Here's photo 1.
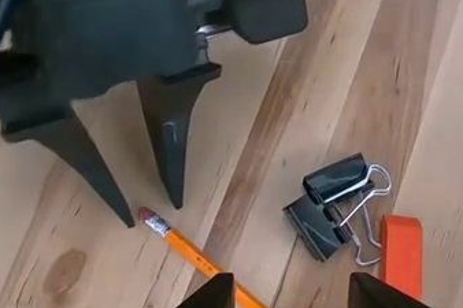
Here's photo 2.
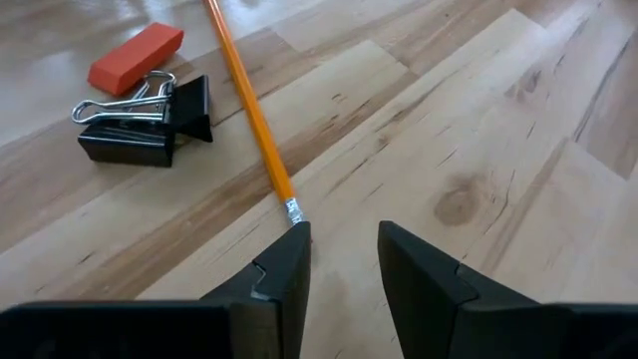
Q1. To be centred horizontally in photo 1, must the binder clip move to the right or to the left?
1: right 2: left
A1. 2

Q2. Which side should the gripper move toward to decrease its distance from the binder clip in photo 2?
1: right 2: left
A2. 2

